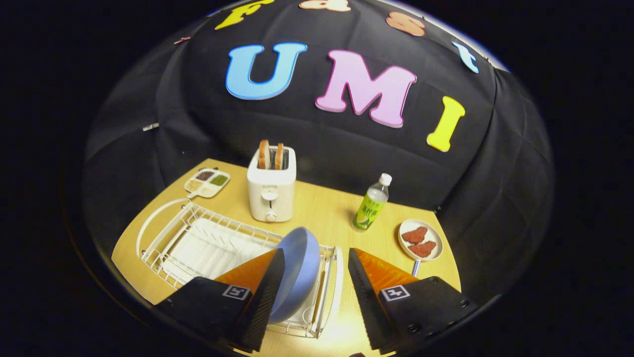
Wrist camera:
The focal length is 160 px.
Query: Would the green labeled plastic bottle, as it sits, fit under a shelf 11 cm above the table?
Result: No.
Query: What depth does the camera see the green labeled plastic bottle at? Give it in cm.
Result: 39
